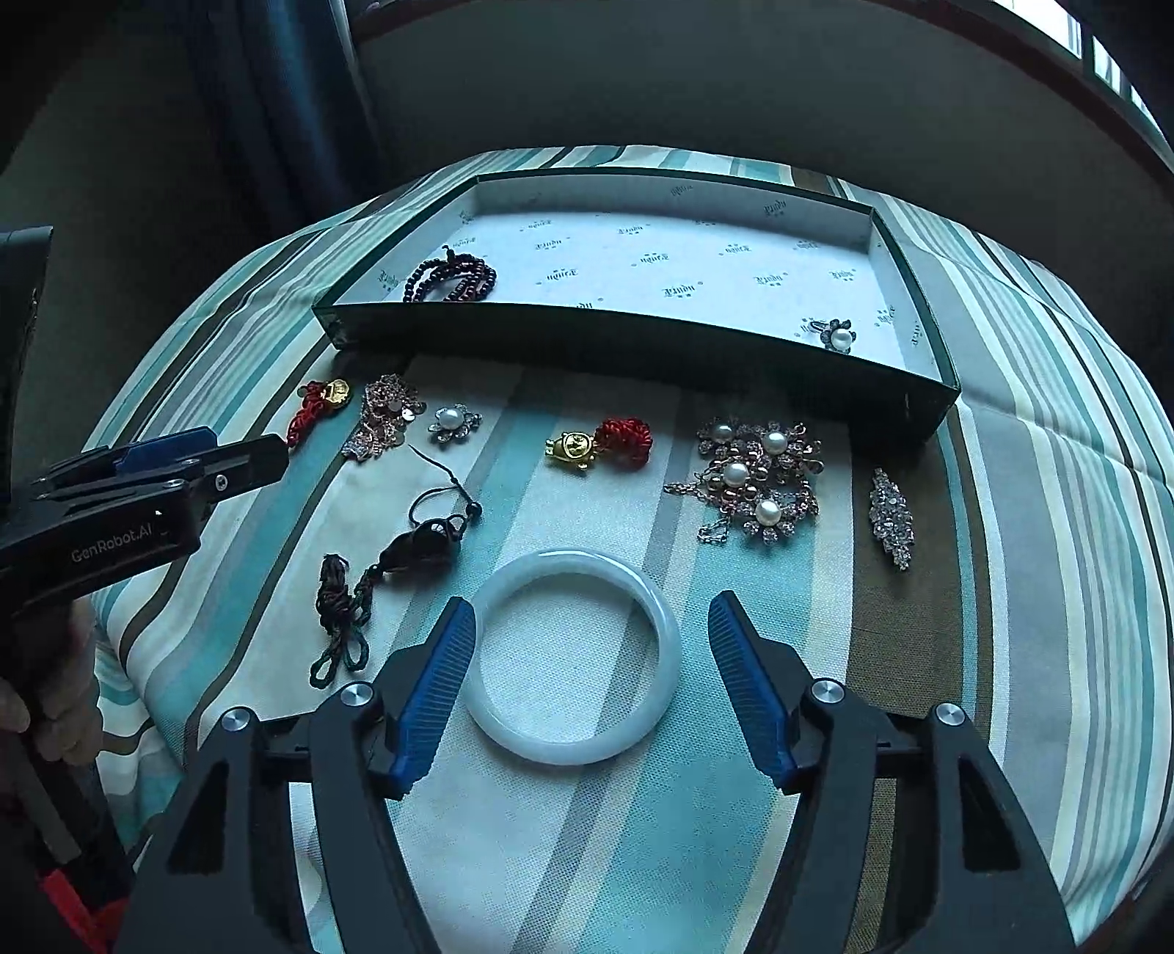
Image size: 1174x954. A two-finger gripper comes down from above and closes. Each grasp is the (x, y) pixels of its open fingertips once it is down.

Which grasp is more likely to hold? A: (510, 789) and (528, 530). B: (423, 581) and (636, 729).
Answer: A

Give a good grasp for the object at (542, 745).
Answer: [[447, 725], [685, 580]]

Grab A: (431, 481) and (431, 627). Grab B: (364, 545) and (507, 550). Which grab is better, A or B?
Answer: A

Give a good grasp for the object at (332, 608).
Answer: [[301, 607], [399, 608]]

